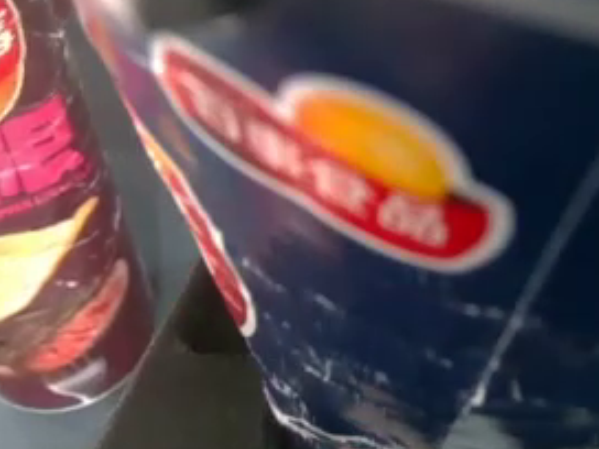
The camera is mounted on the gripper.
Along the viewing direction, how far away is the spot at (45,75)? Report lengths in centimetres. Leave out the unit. 17.2
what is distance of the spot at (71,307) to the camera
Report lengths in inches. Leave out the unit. 8.8
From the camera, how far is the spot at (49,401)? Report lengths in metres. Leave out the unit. 0.257
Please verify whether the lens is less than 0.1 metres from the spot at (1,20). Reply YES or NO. NO.
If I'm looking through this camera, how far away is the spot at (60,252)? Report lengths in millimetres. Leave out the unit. 208
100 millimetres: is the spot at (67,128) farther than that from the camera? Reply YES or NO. YES.
